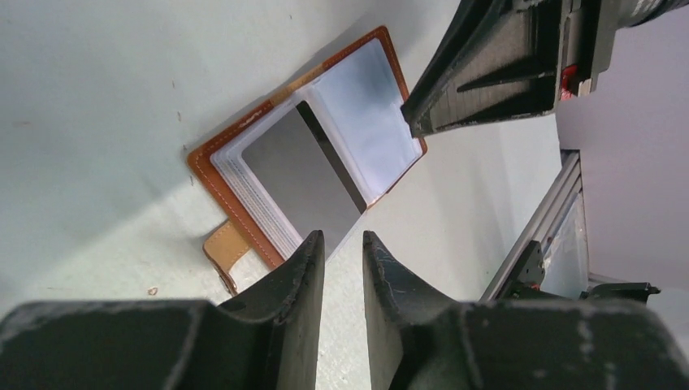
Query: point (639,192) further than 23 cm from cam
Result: Yep.
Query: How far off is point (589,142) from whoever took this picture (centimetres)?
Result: 56.1 cm.
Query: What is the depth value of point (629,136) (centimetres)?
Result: 52.0 cm.
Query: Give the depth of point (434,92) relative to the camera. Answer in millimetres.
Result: 199 mm.
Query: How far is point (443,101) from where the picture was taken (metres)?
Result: 0.200 m.
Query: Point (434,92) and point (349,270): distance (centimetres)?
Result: 13.4 cm.
